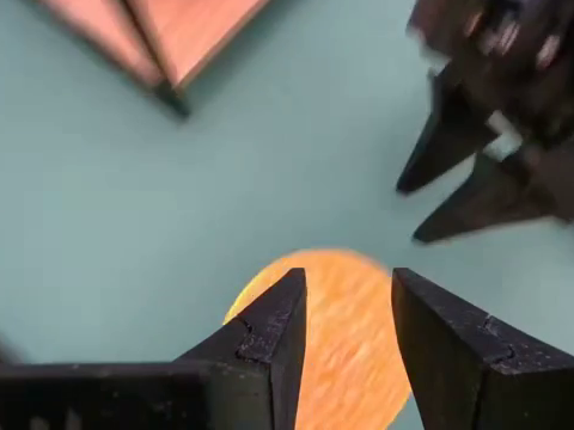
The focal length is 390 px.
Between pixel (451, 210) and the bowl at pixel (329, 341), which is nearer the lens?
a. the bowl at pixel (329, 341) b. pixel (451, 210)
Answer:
b. pixel (451, 210)
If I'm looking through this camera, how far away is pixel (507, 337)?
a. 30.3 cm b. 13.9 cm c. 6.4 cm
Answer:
c. 6.4 cm
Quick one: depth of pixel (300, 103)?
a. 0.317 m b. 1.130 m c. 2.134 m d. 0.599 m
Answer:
a. 0.317 m
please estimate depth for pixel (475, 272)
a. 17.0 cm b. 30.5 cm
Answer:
b. 30.5 cm
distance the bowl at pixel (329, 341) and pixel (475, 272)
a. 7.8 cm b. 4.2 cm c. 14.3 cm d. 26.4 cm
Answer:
c. 14.3 cm
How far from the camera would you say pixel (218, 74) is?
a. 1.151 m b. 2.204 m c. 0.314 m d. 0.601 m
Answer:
c. 0.314 m
